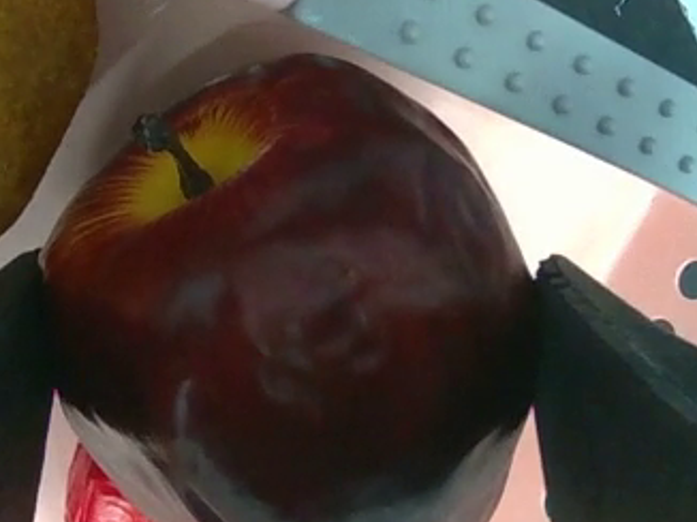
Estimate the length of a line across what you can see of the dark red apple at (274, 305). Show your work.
True size ≈ 7.1 cm
Opposite edges: (105, 167), (503, 491)
Size in the image = √((503 − 105)² + (491 − 167)²) = 513 px
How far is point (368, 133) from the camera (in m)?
0.12
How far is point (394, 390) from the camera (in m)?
0.11
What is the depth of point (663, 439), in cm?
9.0
